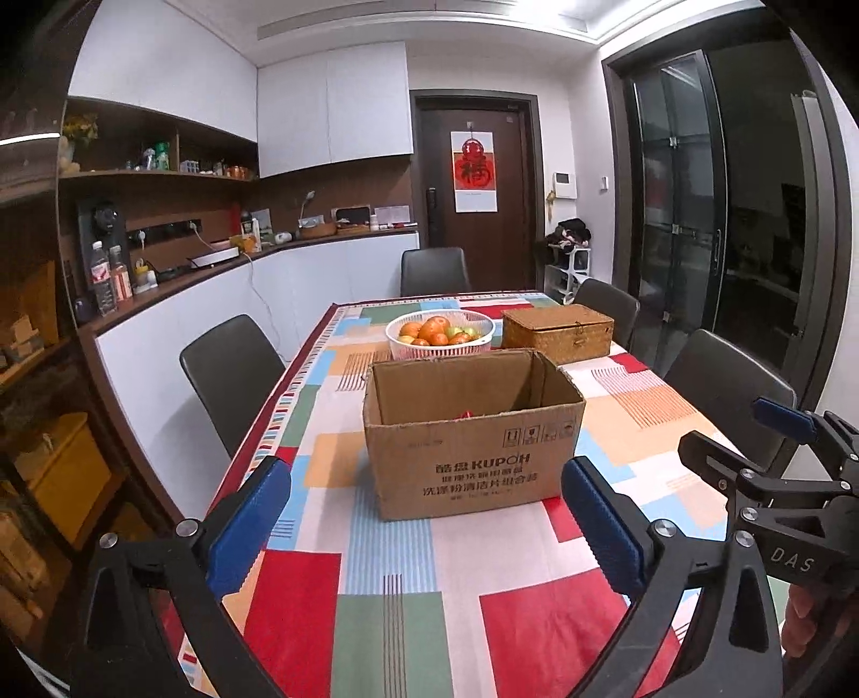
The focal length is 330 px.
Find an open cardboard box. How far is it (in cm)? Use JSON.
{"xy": [473, 435], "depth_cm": 31.5}
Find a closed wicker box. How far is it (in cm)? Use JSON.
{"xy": [559, 332], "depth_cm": 67.7}
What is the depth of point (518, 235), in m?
2.445
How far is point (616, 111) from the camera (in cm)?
130.9
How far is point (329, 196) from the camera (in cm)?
204.1
